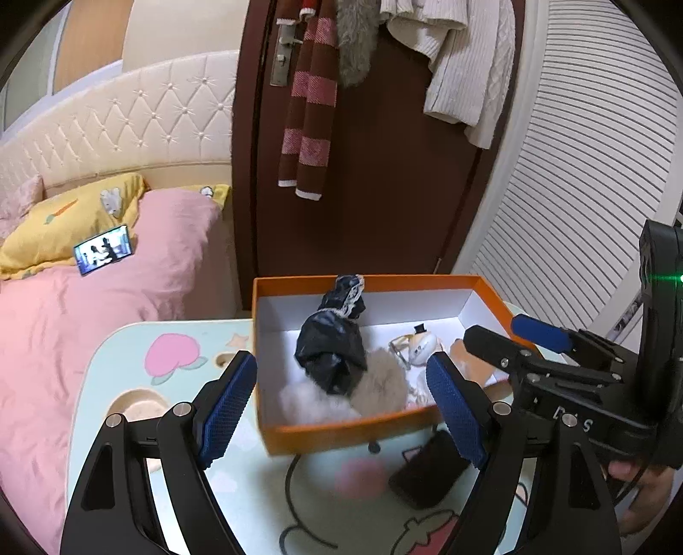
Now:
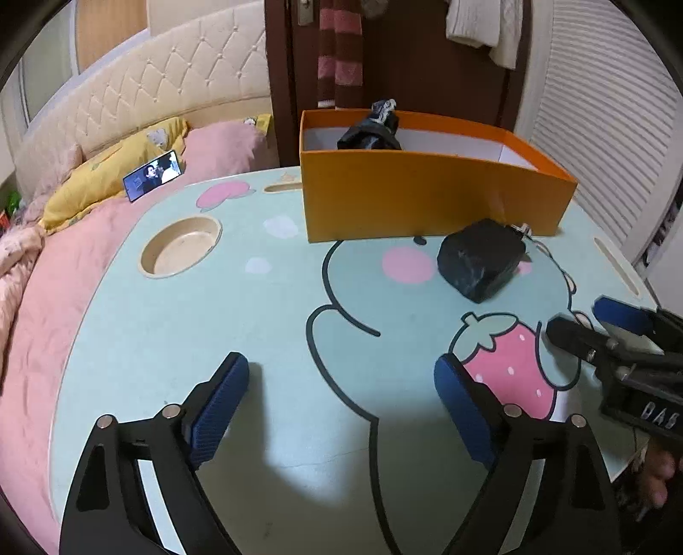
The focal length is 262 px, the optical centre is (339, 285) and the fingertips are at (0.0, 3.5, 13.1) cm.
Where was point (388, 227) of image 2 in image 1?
[345, 441]
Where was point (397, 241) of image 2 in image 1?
[353, 451]
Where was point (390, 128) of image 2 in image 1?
[354, 318]
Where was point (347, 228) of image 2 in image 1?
[305, 446]
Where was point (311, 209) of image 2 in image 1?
[268, 434]
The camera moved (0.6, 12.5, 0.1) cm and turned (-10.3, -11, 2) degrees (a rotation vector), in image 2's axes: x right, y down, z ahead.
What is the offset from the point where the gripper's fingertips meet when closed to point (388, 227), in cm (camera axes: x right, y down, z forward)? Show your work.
Same point in image 1: (345, 441)
Lens distortion: too large to triangulate
Estimated depth ≈ 17.6 cm
Right of the camera ≈ 3.4 cm
Down from the camera ≈ -4.0 cm
Offset = (right, down, depth) − fingertips = (3.4, -4.0, 17.6) − (0.0, 3.5, 13.1) = (3.4, -7.5, 4.5) cm
Is that point where the fingertips would close? no
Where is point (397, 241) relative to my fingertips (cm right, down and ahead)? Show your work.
Same point in image 1: (353, 451)
Lens distortion: too large to triangulate
Estimated depth ≈ 18.2 cm
Right of the camera ≈ 4.2 cm
Down from the camera ≈ -3.2 cm
Offset = (right, down, depth) − fingertips = (4.2, -3.2, 18.2) − (0.0, 3.5, 13.1) = (4.2, -6.7, 5.1) cm
Is that point where the fingertips would close? no
